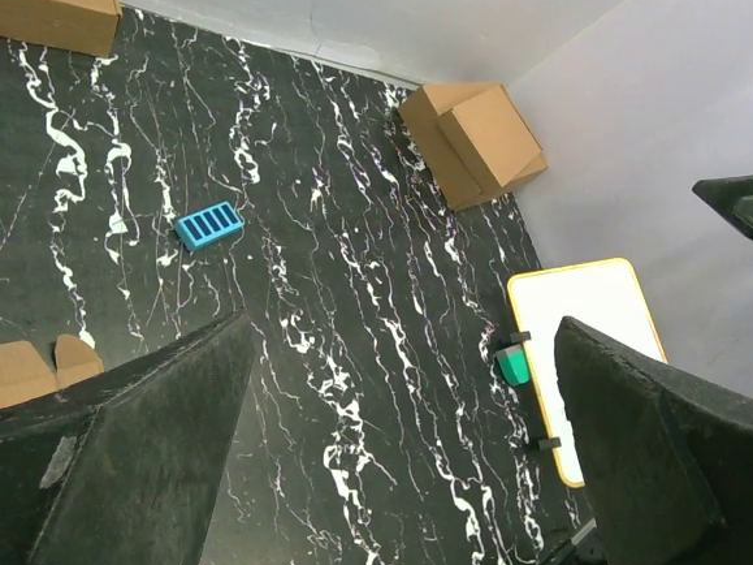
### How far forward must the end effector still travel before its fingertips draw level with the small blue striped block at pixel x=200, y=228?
Close to 0.243m.

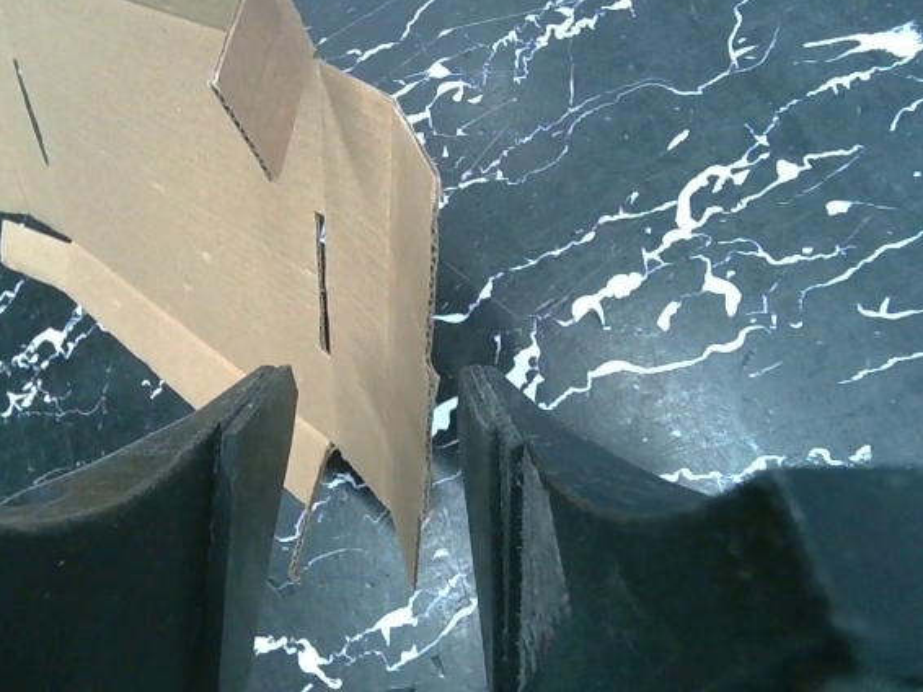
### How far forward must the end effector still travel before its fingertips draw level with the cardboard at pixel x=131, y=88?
Close to 0.111m.

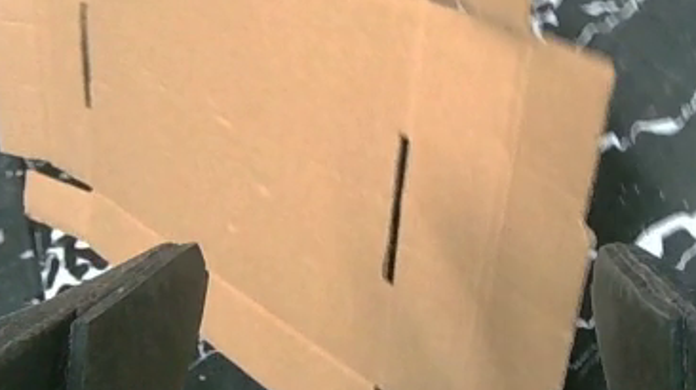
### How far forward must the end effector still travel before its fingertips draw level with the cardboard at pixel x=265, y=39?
Close to 0.113m.

